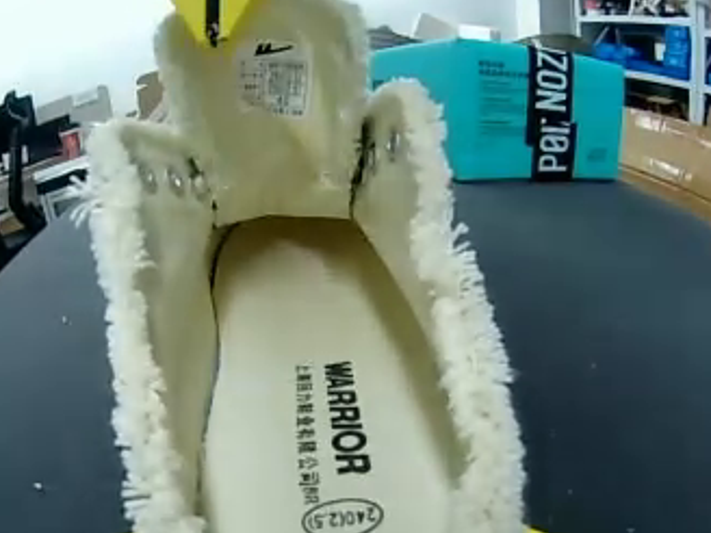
### How far off is pixel (37, 31) from whoever took this picture? Report lengths in centimetres. Round it.
232

### How distant is pixel (259, 128) from pixel (37, 31)? Report lengths in centimetres. Round it.
351

### pixel (224, 447) vs pixel (263, 328), which is further away
pixel (263, 328)

